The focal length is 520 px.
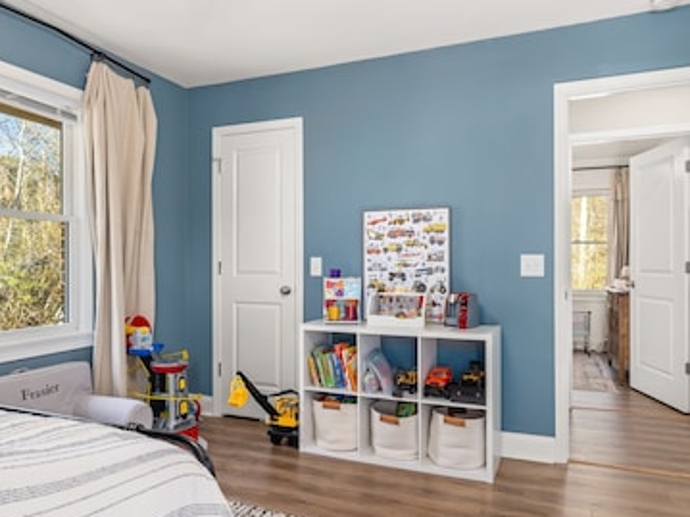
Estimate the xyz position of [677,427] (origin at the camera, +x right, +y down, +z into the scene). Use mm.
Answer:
(2274, 1162, 3586)

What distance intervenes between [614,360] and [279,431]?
4.01m

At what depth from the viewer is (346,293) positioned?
335 centimetres

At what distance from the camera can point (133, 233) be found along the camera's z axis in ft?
10.7

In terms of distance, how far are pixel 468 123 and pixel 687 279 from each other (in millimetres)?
2150

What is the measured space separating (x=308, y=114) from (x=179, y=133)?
104 cm

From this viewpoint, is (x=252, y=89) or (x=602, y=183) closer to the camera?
(x=252, y=89)

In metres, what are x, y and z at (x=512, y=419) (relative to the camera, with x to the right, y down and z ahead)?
(0.99, 0.96, 3.09)

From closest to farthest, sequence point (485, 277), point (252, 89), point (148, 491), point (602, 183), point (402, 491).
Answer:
point (148, 491)
point (402, 491)
point (485, 277)
point (252, 89)
point (602, 183)

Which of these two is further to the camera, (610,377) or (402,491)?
(610,377)

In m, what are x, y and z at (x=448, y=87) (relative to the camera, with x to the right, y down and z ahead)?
(0.64, -1.06, 3.30)

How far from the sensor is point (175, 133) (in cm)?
393

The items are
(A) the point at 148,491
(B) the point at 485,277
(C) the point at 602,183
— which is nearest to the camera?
(A) the point at 148,491

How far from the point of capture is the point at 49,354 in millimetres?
2857

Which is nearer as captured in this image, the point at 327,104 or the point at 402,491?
the point at 402,491

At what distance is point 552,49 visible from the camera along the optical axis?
3.05 meters

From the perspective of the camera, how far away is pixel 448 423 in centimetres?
280

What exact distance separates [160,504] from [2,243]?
90.9 inches

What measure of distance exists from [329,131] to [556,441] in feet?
7.90

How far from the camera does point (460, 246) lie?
326 centimetres

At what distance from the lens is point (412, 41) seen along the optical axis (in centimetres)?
323

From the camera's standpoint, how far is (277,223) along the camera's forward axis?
3.77 metres

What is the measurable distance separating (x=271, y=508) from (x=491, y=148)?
92.1 inches
